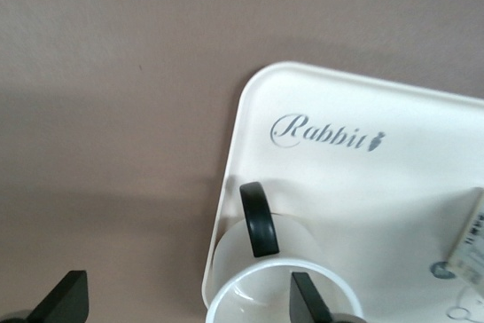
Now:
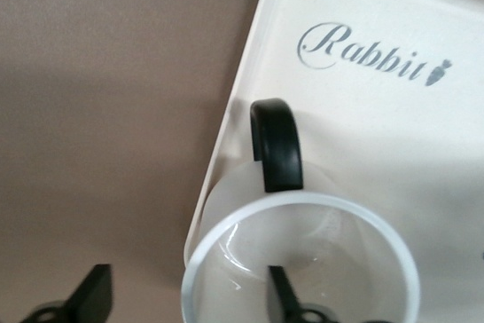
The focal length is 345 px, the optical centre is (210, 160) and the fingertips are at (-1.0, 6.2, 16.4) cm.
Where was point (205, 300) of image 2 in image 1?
out of view
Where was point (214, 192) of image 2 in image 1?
[220, 244]
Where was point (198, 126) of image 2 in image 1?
[202, 197]
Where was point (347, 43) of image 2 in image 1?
[306, 127]
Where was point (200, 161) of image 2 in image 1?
[207, 222]
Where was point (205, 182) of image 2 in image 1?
[212, 238]
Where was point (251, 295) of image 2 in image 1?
[255, 319]
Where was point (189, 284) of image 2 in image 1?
[211, 320]
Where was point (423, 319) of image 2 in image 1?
[390, 322]
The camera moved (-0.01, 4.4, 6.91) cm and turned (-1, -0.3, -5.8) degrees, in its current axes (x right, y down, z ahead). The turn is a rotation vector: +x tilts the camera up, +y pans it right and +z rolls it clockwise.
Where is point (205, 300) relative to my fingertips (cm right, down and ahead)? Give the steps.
Same point in image 1: out of view, so can't triangulate
Estimated depth ≈ 16.8 cm
Right of the camera = (x - centre x) × depth / focal length = (205 - 210) × 16.8 / 345 = -0.2 cm
Down from the camera = (y - centre y) × depth / focal length = (300 - 160) × 16.8 / 345 = 6.8 cm
Offset = (right, down, depth) - fingertips = (-0.2, 6.8, 16.8) - (-1.0, 6.2, 16.4) = (0.8, 0.6, 0.4) cm
Between the fingers? yes
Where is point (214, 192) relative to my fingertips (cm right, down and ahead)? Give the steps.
Same point in image 1: (220, 244)
Lens distortion: small
With the camera's turn undone = (220, 244) rotated by (1, 0.3, 5.8) degrees = (214, 238)
Parallax in y = 238 - 192 = 46 px
Pixels from centre = 238 - 160 = 78 px
Depth = (focal length × move down - pixels from centre × move ahead) / parallax = (345 × 4.4 - 78 × 6.91) / 46 = (1518 - 538.98) / 46 = 979.02 / 46 = 21.3 cm
Right of the camera = (x - centre x) × depth / focal length = (214 - 210) × 21.3 / 345 = 0.2 cm
Down from the camera = (y - centre y) × depth / focal length = (192 - 160) × 21.3 / 345 = 2.0 cm
Offset = (right, down, depth) - fingertips = (0.2, 2.0, 21.3) - (-1.0, 6.2, 16.4) = (1.2, -4.2, 4.9) cm
Between the fingers? no
